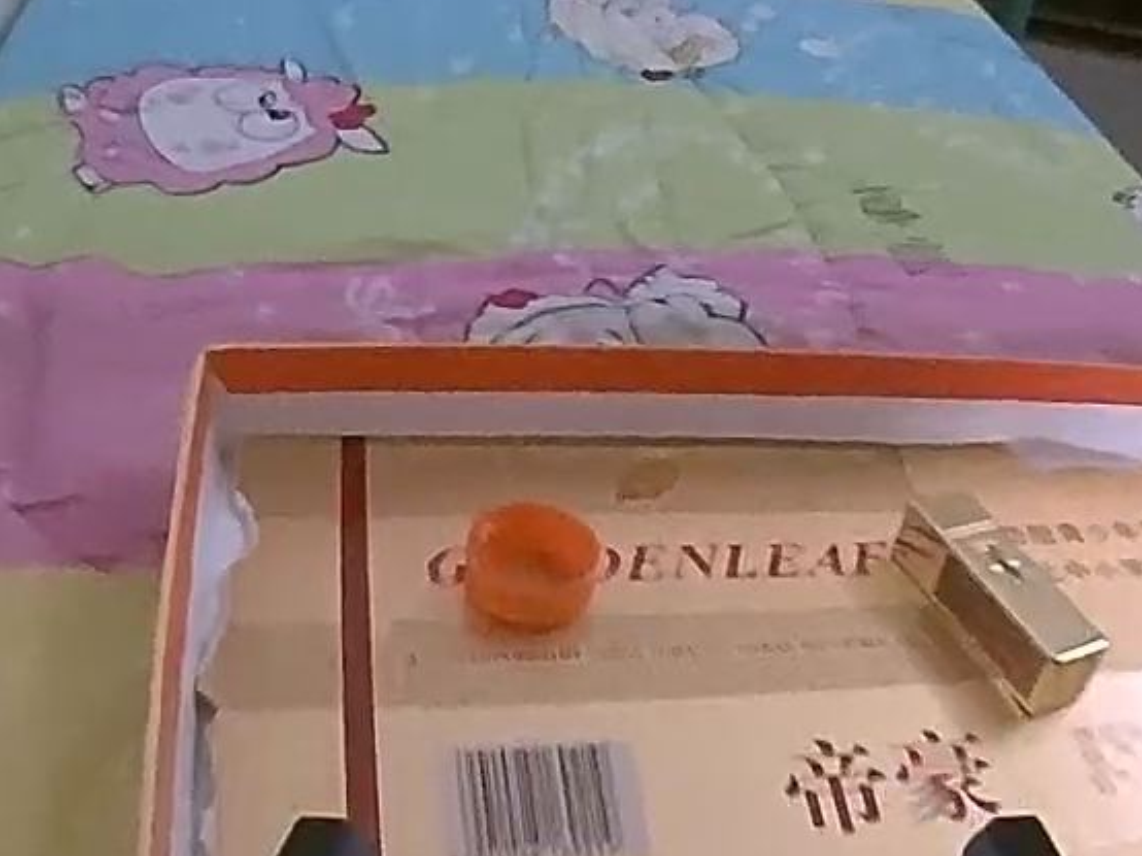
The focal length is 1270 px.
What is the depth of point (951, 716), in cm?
28.2
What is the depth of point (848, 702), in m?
0.280
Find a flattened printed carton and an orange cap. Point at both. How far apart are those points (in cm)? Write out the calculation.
Flattened printed carton: at (792, 828), depth ≈ 25.5 cm
Orange cap: at (528, 560), depth ≈ 28.8 cm
Difference in the image plane ≈ 7.9 cm
Depth difference = 28.8 − 25.5 = 3.3 cm
Straight-line distance = √(difference in the image plane² + depth difference²) = √(7.9² + 3.3²) = 8.6 cm
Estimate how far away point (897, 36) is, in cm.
59.1
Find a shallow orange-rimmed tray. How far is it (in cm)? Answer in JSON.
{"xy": [689, 372], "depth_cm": 32.1}
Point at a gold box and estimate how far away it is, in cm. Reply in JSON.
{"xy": [998, 601], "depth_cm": 28.8}
